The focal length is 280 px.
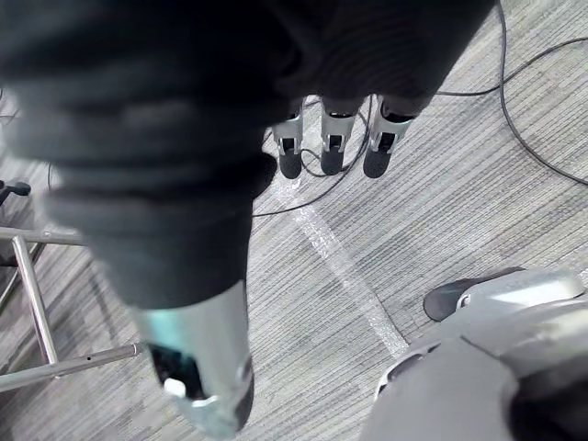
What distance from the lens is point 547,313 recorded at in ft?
0.42

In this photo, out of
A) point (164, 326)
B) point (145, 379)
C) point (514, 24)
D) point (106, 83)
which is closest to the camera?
point (106, 83)

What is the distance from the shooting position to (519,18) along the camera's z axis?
551 millimetres

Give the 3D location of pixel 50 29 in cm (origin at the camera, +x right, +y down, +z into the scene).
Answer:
(-3.2, -2.8, 3.7)

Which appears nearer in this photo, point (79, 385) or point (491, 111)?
point (491, 111)

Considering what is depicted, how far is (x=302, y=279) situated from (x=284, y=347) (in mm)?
177

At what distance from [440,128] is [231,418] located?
67.7 cm

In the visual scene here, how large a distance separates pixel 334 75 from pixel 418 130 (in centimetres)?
63.8

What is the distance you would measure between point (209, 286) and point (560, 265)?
0.66m

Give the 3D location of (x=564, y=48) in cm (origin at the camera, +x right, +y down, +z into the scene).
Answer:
(53.1, -34.9, 51.4)

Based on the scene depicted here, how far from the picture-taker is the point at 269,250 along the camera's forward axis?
0.74m

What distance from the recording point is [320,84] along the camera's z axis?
0.07 metres

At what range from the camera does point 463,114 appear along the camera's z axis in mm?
578

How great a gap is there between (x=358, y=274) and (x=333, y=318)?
120mm

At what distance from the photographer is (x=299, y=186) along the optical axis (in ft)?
2.37

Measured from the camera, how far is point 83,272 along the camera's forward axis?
105.1cm

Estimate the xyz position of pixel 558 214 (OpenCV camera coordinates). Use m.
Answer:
(0.491, -0.029, 0.499)

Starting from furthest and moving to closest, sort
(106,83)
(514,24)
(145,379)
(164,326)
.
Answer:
1. (145,379)
2. (514,24)
3. (164,326)
4. (106,83)

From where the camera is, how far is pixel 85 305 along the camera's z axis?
1.02 metres

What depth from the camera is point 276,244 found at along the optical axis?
0.74m

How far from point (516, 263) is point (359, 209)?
0.31 m

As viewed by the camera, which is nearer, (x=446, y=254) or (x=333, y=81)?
(x=333, y=81)
